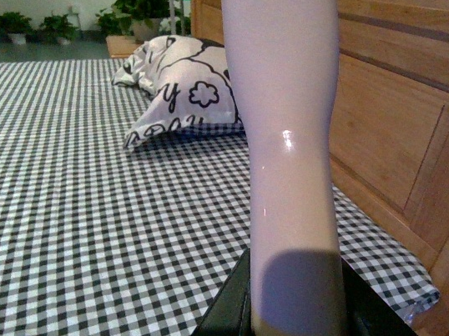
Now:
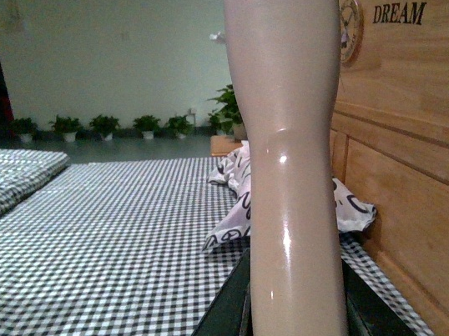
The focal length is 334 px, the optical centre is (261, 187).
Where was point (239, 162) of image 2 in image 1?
[150, 58]
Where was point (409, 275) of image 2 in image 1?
[330, 156]
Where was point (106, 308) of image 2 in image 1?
[20, 214]
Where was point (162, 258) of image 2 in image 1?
[76, 160]
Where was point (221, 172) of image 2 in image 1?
[128, 71]
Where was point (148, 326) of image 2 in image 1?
[77, 224]
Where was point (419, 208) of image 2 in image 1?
[342, 90]
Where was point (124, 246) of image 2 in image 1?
[25, 152]
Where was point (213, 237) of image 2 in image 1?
[134, 133]
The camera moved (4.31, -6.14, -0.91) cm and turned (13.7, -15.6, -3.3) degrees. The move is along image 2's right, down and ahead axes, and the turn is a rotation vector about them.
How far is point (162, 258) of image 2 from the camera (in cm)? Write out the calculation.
Match in image 1: (76, 160)
Lens distortion: small
Corrected for the turn = (76, 160) rotated by (-13.7, 15.6, 3.3) degrees = (181, 232)
Shift in y = 232 − 258 = -26 px
Pixels from centre = 232 − 187 = 45 px
Depth = (focal length × move down − pixels from centre × move ahead) ÷ shift = (334 × (-6.14) − 45 × (-0.91)) ÷ (-26) = (-2050.76 − (-40.95)) ÷ (-26) = -2009.81 ÷ (-26) = 77.3 cm
